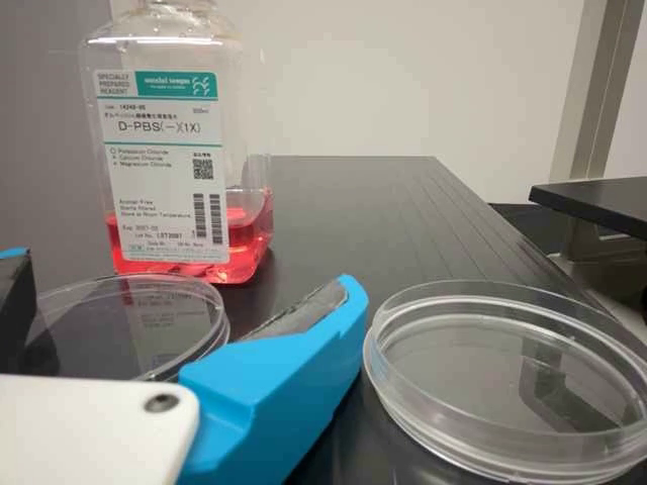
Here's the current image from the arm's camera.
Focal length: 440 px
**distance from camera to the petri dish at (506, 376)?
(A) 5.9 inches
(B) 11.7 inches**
A

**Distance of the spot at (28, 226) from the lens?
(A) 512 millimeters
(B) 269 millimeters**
B

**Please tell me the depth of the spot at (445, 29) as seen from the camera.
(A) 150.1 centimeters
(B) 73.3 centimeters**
B

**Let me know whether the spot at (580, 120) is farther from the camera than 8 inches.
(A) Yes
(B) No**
A

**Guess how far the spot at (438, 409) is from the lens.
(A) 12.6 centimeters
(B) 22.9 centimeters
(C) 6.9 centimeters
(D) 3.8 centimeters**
A

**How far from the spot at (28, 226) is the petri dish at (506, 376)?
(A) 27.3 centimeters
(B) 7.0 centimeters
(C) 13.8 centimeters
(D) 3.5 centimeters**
A

